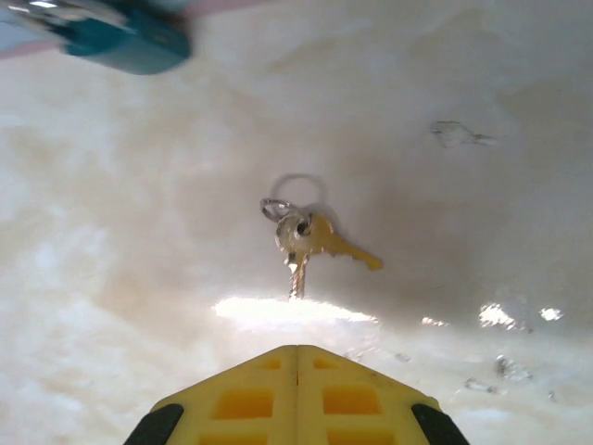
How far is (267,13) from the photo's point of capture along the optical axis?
0.10 m

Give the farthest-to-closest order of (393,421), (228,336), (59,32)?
1. (228,336)
2. (59,32)
3. (393,421)

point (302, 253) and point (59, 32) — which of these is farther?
point (302, 253)

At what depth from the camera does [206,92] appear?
0.11 m

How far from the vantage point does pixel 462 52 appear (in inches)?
3.68

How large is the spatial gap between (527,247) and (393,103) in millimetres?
55

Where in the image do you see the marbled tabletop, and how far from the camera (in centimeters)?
[463,134], 9.8 centimeters

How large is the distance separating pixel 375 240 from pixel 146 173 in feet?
0.27

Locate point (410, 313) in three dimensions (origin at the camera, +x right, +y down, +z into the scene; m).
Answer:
(0.035, 0.027, 0.113)

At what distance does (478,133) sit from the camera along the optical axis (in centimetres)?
9.7

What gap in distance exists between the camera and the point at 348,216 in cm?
11.1

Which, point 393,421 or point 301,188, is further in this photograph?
point 301,188

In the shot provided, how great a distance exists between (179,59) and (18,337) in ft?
0.48

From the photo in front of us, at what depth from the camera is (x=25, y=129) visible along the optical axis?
137mm

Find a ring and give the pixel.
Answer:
(268, 203)

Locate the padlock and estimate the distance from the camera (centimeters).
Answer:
(121,42), 9.1 centimeters

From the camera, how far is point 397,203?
0.11 meters

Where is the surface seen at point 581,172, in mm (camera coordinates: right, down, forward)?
(73, -14, 92)

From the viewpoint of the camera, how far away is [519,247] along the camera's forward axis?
100 mm

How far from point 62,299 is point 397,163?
0.14 m
